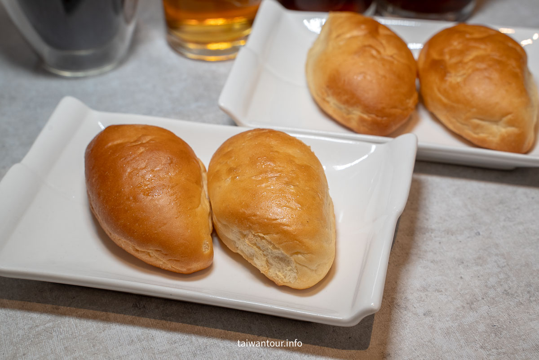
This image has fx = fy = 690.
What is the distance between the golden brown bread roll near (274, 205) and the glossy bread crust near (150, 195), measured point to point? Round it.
6 cm

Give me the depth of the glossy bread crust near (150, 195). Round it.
35 cm

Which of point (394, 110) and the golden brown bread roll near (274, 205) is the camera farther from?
Point (394, 110)

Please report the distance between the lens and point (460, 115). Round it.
43 cm

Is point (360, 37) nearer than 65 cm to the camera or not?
Yes

